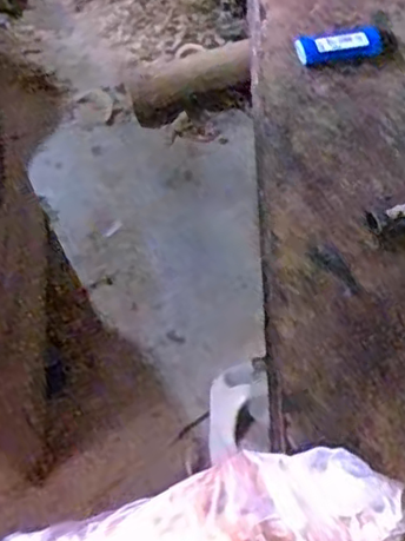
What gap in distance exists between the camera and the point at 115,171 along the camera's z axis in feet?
3.858

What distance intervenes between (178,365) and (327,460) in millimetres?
742

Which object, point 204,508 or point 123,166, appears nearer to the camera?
point 204,508

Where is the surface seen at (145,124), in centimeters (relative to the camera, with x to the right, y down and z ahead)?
(-9.0, -23.2, 120.1)

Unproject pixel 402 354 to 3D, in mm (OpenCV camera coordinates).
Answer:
(126, 53, 482)

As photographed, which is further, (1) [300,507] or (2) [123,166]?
(2) [123,166]

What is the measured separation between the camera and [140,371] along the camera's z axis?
1074 millimetres

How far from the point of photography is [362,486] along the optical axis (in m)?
0.325

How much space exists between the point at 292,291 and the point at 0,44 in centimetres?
90.7

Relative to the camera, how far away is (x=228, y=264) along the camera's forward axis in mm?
1100

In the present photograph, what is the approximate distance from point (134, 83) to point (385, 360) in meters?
0.824

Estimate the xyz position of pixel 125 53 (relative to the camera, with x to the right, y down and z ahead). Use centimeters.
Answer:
(-12.8, -35.9, 124.6)

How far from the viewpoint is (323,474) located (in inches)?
13.25

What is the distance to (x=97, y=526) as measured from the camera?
1.111ft

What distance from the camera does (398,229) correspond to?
1.679ft

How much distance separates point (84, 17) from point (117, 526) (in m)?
1.075

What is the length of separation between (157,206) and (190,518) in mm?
854

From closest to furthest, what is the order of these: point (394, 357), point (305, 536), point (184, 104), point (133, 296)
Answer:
point (305, 536)
point (394, 357)
point (133, 296)
point (184, 104)

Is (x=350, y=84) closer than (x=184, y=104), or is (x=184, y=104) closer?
(x=350, y=84)

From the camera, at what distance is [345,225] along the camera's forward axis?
0.513 meters

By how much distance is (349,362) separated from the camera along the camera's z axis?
47.8 cm

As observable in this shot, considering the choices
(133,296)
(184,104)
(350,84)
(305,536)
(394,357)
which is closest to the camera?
(305,536)

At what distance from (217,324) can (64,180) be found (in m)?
0.322
